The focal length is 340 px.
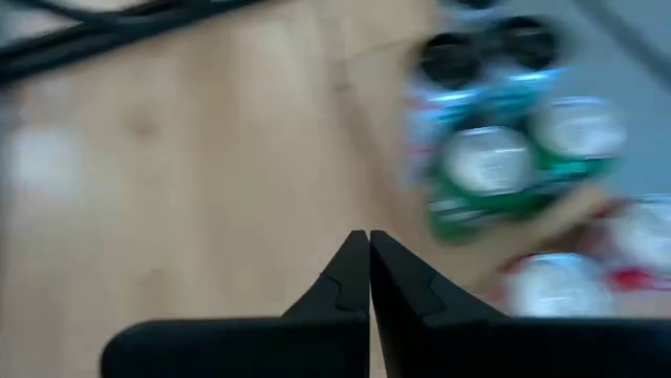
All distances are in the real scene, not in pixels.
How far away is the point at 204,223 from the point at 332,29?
0.359 m

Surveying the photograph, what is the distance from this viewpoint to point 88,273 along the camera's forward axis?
412 mm

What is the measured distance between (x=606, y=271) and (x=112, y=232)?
508 mm

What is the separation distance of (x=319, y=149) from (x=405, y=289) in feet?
1.290

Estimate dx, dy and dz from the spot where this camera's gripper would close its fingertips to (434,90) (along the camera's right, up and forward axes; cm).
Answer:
(5.8, 8.5, 12.3)

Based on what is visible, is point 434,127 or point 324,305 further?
point 434,127

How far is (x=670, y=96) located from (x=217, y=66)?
0.643m

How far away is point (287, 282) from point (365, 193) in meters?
0.140

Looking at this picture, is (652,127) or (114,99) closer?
(652,127)

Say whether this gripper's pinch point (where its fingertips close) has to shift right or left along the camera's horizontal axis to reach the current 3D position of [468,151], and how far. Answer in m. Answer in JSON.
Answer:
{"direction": "right", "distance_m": 0.086}

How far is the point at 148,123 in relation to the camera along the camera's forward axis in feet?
1.646

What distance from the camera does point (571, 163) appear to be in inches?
9.30

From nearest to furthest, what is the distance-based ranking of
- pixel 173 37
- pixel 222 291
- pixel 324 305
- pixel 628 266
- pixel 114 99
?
1. pixel 324 305
2. pixel 628 266
3. pixel 222 291
4. pixel 114 99
5. pixel 173 37

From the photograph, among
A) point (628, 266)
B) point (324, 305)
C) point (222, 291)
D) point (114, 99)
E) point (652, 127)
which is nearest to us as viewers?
point (324, 305)

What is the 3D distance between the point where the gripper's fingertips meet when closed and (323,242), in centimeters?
29.6

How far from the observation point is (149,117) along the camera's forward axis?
0.506 meters

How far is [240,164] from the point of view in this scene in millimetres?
456

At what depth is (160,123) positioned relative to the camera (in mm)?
499

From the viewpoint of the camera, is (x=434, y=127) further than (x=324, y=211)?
No

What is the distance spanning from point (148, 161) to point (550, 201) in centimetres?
48.3

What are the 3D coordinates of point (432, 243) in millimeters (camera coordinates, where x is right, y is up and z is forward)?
(98, -54, 341)

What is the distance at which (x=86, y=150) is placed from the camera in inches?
19.34

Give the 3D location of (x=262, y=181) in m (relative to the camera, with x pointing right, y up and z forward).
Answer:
(-0.093, 0.010, 0.442)

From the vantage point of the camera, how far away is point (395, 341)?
0.077 m

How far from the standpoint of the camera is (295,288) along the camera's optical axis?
1.253 ft

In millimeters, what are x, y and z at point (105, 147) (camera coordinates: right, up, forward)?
(-333, 60, 491)

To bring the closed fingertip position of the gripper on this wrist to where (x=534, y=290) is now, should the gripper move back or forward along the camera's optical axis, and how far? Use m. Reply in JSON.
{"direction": "forward", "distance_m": 0.093}
